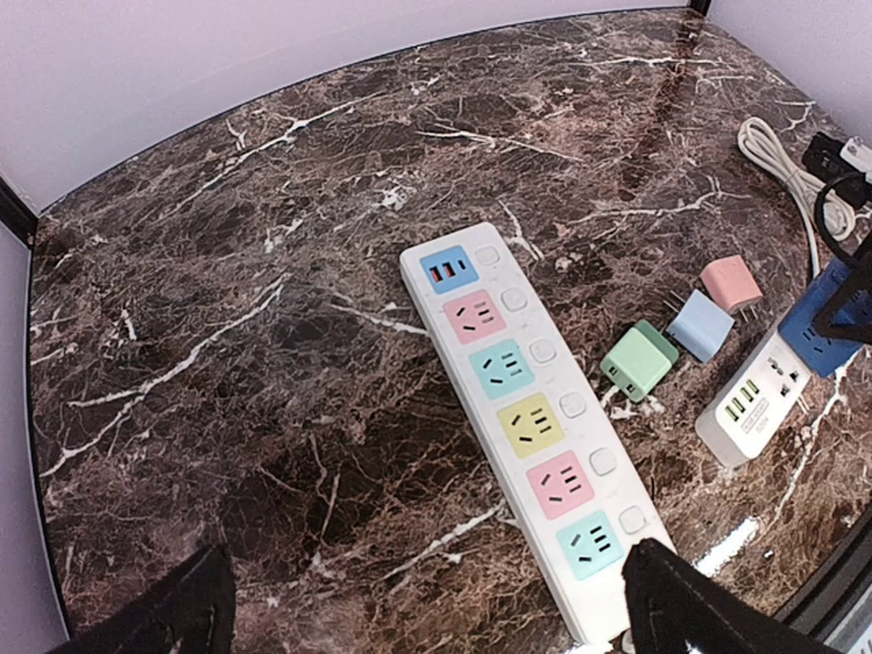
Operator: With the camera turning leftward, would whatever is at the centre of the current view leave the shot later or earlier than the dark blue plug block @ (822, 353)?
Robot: later
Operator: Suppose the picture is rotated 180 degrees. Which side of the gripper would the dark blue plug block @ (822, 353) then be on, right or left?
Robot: left
